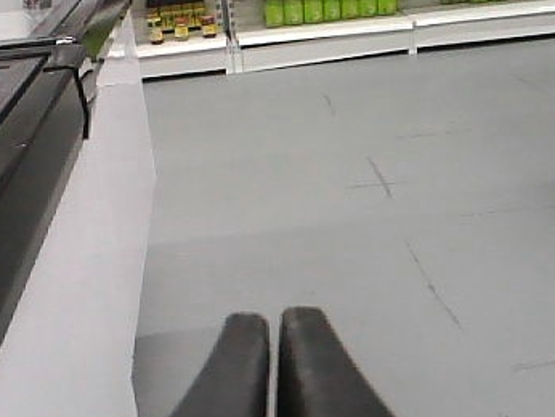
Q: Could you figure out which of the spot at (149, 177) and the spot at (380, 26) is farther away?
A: the spot at (380, 26)
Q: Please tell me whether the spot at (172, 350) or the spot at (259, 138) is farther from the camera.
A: the spot at (259, 138)
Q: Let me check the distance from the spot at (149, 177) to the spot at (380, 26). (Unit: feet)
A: 8.4 feet
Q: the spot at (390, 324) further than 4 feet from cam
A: yep
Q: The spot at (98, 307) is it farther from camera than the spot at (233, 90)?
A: nope
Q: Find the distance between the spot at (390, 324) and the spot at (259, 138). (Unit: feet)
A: 4.5 feet
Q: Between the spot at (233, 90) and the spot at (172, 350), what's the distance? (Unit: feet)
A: 6.8 feet
